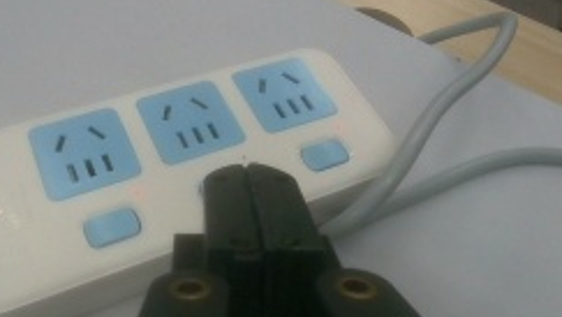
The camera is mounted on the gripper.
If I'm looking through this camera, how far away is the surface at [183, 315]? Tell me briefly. The camera is separated from the surface at [183, 315] by 6.3 cm.
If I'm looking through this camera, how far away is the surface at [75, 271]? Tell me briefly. The camera is separated from the surface at [75, 271] by 15.0 cm.
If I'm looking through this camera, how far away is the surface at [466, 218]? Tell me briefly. The camera is separated from the surface at [466, 218] by 23.0 cm.
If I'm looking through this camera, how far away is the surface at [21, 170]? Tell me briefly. The camera is separated from the surface at [21, 170] by 16.5 cm.
